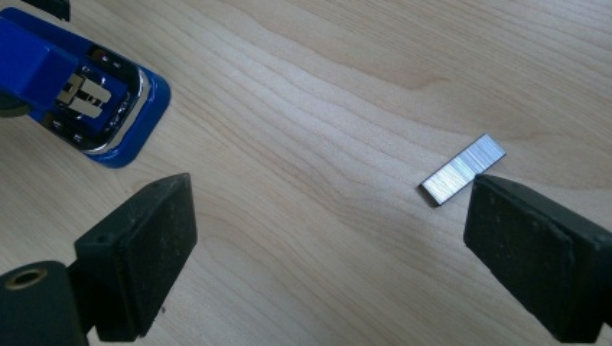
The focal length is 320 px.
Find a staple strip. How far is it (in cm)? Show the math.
Pixel: (462, 169)
Endpoints: (430, 195), (496, 143)
Apparent span = √((496 - 430)² + (195 - 143)²) = 84 px
Real span ≈ 3.6 cm
Distance from the camera = focal length × real span / apparent span = 320 × 3.6 / 84 = 13.7 cm
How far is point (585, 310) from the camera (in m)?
0.061
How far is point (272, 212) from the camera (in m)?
0.152
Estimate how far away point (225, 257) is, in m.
0.151
